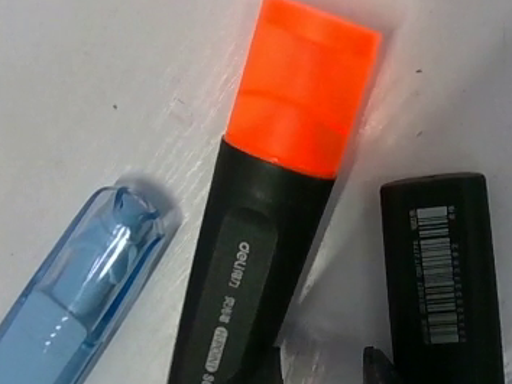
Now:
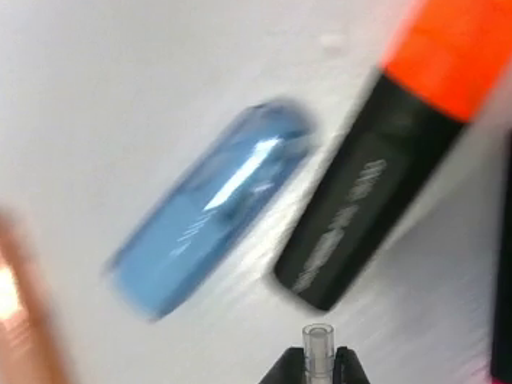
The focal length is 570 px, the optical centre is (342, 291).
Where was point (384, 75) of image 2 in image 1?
[229, 144]
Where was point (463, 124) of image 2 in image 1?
[331, 188]
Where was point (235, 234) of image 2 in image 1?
[103, 334]
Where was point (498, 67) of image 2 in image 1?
[353, 122]
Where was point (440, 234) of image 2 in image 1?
[328, 307]
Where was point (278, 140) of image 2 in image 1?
[132, 224]
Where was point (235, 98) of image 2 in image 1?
[83, 183]
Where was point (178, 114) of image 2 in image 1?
[24, 206]
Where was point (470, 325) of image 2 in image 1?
out of view
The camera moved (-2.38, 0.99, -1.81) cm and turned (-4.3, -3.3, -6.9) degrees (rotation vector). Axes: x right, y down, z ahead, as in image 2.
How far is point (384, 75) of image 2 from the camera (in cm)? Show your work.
Same point in image 1: (229, 144)
Lens distortion: small
Without the rotation = (229, 144) rotated by (4.3, 3.3, 6.9) degrees = (282, 88)
Disparity in x = 282 - 384 = -102 px
Pixels from centre = 282 - 342 = -60 px
Depth = (focal length * move right - pixels from centre * move ahead) / disparity = (570 * (-2.38) - (-60) * (-1.81)) / (-102) = (-1356.6 - 108.6) / (-102) = -1465.2 / (-102) = 14.4 cm
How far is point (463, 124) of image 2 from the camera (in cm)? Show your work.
Same point in image 1: (331, 188)
Lens distortion: small
Without the rotation = (331, 188) rotated by (4.3, 3.3, 6.9) degrees = (379, 144)
Disparity in x = 379 - 463 = -84 px
Pixels from centre = 379 - 342 = 37 px
Depth = (focal length * move right - pixels from centre * move ahead) / disparity = (570 * (-2.38) - 37 * (-1.81)) / (-84) = (-1356.6 - (-66.97)) / (-84) = -1289.63 / (-84) = 15.4 cm
